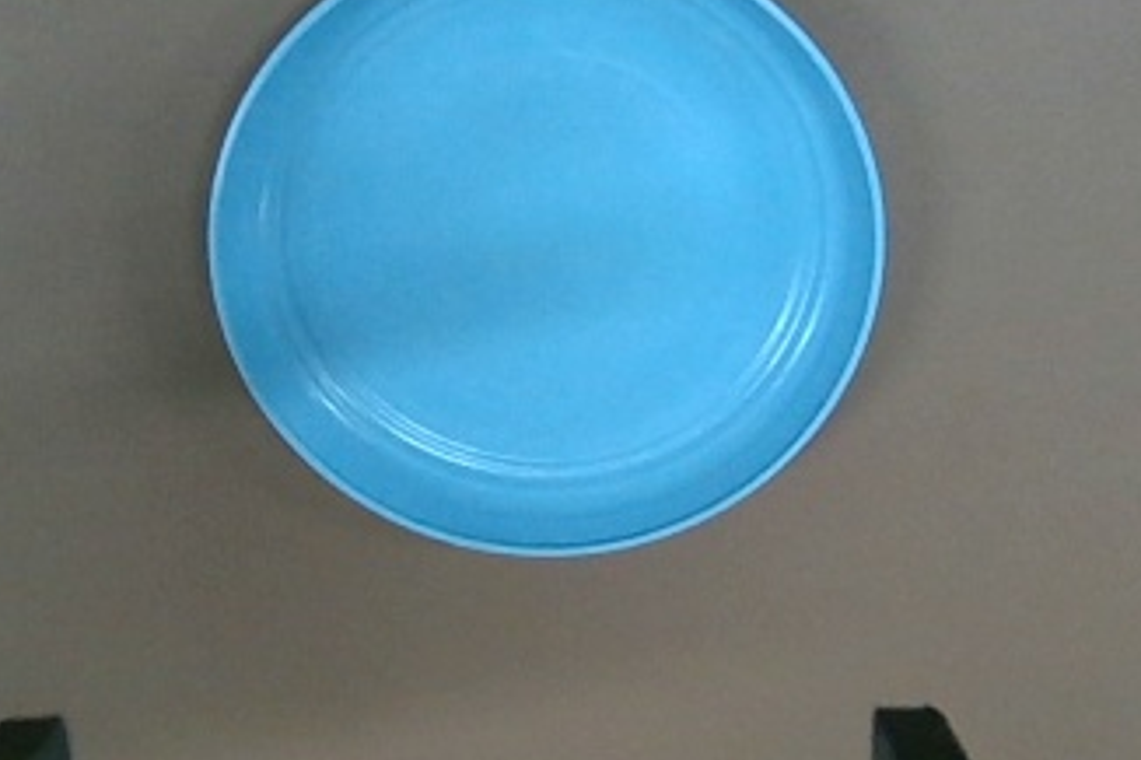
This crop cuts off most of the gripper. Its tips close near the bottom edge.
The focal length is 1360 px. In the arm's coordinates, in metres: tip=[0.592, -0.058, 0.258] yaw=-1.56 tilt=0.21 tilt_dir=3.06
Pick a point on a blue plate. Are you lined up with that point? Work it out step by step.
Blue plate: pixel (547, 236)
Where the gripper would land: (536, 159)
Error right in the picture: about 0.003 m
Error up in the picture: about -0.024 m
Picture right, in the arm's axes = (cos(yaw), sin(yaw)) = (cos(-1.56), sin(-1.56)) = (0.011, -1.000)
Picture up, in the arm's axes = (-sin(yaw), cos(yaw)) = (1.000, 0.011)
Move = error right * picture right + error up * picture up = 0.003 * (0.011, -1.000) + (-0.024) * (1.000, 0.011) = (-0.024, -0.003) m
New position = tip + move = (0.592, -0.058) + (-0.024, -0.003) = (0.568, -0.061) m
Length of the move = sqrt((-0.024)^2 + (-0.003)^2) = 0.024 m
Lined up (within 0.02 m)? 0.024 >= 0.02, so no
